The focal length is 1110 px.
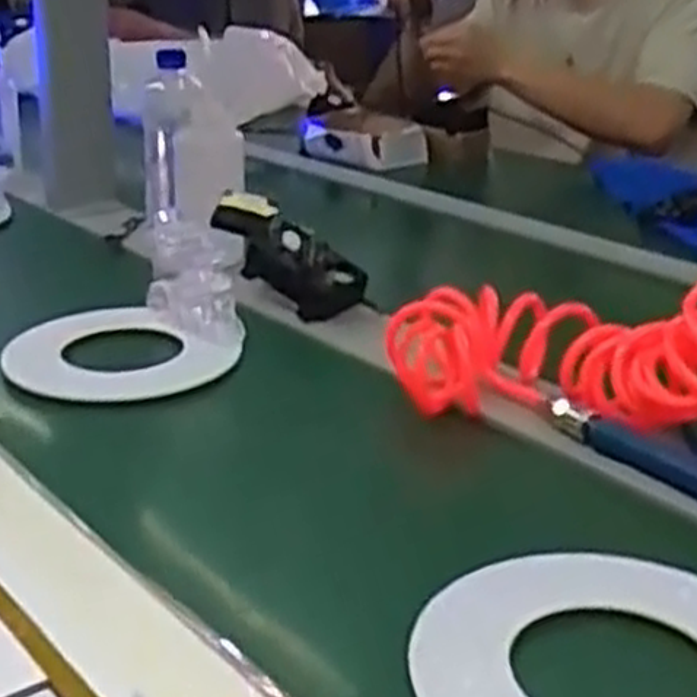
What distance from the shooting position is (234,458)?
85.3cm

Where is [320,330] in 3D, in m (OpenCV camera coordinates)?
(-0.026, -0.017, 0.996)

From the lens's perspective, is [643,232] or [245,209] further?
[643,232]

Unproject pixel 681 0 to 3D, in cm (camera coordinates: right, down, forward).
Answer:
(50.4, -52.7, 166.8)

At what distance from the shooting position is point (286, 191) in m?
1.69

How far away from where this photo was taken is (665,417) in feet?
2.51

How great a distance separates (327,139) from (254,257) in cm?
62.5

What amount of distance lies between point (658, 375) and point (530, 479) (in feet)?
0.37

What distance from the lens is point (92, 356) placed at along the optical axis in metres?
0.93

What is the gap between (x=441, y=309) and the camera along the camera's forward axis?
849 millimetres

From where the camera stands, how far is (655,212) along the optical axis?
126.9 cm

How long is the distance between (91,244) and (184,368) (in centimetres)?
41.6

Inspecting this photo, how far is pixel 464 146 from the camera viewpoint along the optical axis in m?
1.63

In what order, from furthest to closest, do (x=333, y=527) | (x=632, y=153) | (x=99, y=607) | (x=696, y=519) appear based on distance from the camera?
1. (x=632, y=153)
2. (x=333, y=527)
3. (x=696, y=519)
4. (x=99, y=607)

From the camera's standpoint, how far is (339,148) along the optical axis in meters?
1.58

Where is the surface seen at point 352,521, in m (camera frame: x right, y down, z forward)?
(0.002, 0.124, 0.814)

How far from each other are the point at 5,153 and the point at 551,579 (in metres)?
1.20

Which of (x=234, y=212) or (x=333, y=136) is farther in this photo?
(x=333, y=136)

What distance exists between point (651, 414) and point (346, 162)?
88.0 centimetres

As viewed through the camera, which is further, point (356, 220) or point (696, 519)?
point (356, 220)

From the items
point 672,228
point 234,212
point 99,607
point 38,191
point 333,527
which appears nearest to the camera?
point 99,607

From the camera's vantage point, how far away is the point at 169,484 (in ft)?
2.79

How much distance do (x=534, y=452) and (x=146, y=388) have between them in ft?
0.99
